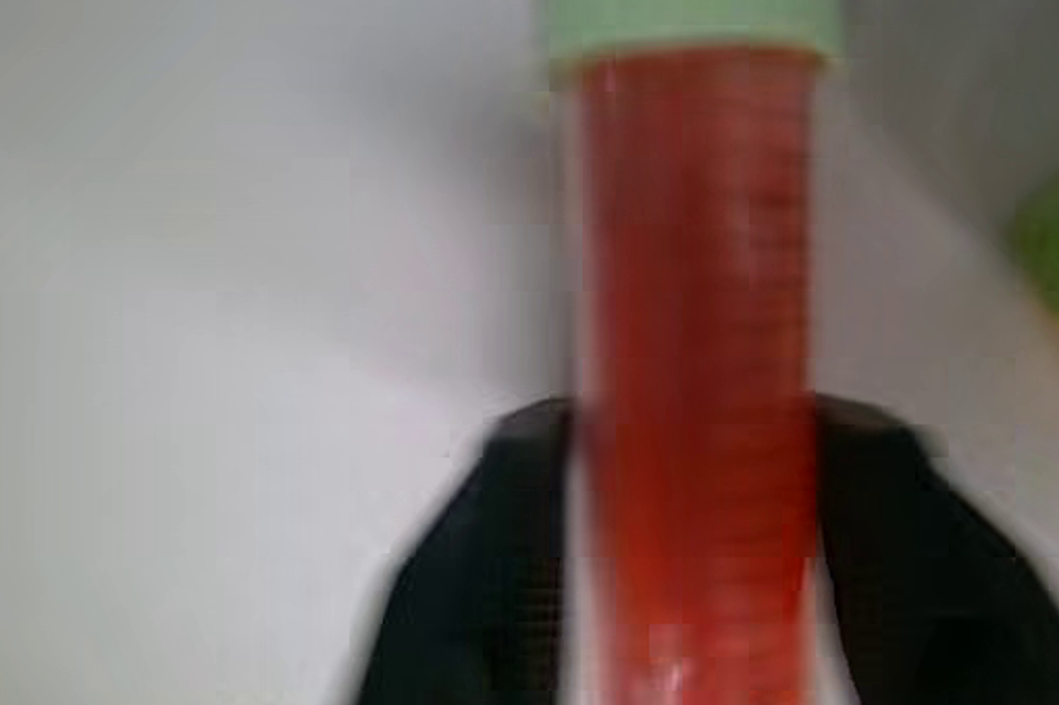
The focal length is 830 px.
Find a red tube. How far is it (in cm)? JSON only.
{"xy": [695, 433], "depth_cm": 9.0}
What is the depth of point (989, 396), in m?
0.113
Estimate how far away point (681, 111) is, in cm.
8.3
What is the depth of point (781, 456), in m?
0.093
